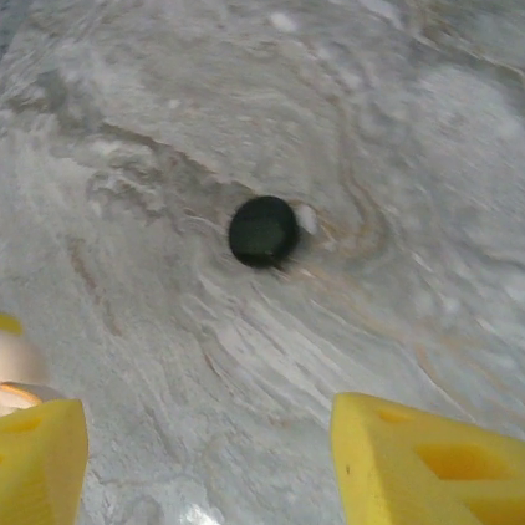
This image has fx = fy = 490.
Would the hand remain short of the black round disc located at (264, 228) following a 39 centimeters forward move along its axis? (yes/no)

no

does the tool need to go right to center on the black round disc located at (264, 228)
(yes/no)

yes

